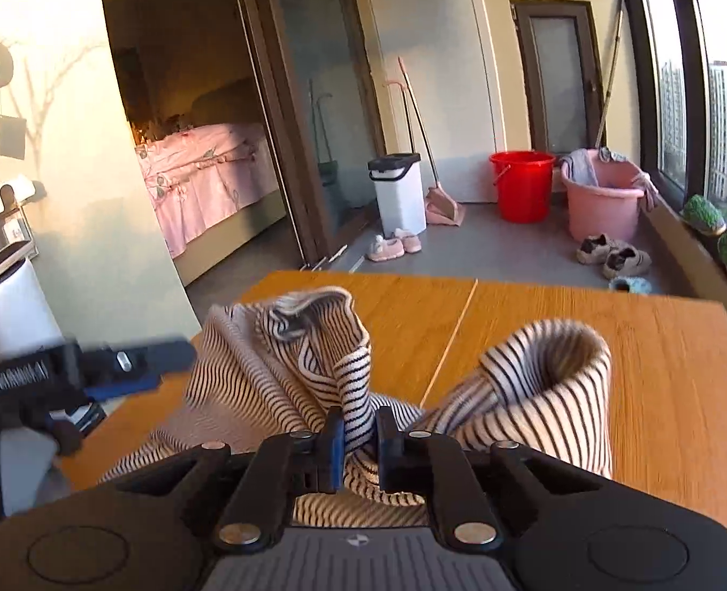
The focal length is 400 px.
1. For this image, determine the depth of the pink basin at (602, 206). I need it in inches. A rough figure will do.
I'd say 55 inches.
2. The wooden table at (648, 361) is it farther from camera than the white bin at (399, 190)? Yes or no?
No
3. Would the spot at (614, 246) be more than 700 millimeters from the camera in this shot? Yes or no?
Yes
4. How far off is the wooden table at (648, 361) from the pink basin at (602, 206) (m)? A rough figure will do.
Roughly 1.44 meters in a straight line.
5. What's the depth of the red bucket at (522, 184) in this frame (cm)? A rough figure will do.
Its depth is about 176 centimeters.
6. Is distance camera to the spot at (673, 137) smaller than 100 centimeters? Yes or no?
No
